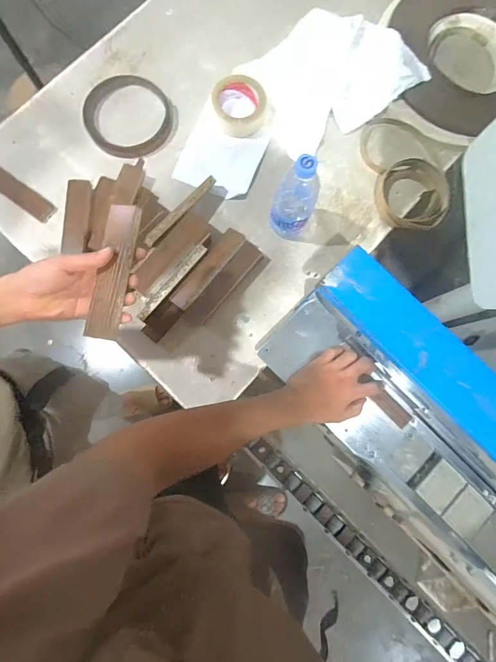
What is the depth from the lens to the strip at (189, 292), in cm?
65.6
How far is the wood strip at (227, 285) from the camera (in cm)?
66.7
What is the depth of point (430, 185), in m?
0.71
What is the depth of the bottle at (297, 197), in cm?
61.1
